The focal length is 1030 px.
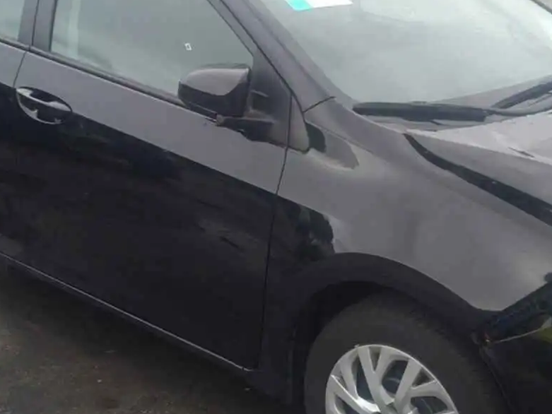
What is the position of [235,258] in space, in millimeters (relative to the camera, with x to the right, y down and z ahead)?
(-116, 150, 2985)

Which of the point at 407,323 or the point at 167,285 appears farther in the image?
the point at 167,285

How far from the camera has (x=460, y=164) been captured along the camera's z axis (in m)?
2.58

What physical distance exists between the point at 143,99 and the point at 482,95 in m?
1.03

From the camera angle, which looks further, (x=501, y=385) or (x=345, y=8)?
(x=345, y=8)

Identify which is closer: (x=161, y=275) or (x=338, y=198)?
(x=338, y=198)

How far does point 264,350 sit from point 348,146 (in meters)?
0.68

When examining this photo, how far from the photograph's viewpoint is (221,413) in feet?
11.5

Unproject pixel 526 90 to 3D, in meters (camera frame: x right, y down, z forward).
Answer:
(0.77, -0.36, 3.15)

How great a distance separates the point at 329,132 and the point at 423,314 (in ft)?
1.85

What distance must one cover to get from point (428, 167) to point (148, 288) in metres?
1.12

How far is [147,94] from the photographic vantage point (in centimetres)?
322

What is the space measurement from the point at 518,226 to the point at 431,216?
22 centimetres

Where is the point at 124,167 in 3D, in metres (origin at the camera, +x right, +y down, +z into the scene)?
(-0.46, -0.12, 3.24)

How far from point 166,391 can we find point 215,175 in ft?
3.29

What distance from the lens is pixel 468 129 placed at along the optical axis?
9.09 ft

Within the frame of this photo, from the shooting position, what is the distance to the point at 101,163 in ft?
10.9

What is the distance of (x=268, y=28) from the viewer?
3.01m

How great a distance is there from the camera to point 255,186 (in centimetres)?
289

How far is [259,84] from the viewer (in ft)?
9.60

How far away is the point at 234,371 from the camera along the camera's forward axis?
125 inches
